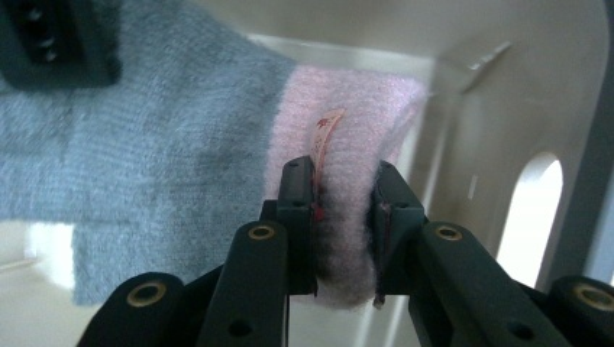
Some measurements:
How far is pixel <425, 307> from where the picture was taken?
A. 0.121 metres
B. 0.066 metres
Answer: B
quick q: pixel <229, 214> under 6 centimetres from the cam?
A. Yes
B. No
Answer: B
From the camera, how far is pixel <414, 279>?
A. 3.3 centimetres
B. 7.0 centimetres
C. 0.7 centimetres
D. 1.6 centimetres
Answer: B
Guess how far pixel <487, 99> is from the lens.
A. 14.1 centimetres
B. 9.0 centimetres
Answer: A
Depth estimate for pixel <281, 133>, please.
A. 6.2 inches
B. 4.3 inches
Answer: B
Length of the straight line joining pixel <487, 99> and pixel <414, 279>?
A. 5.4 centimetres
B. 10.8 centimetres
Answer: B
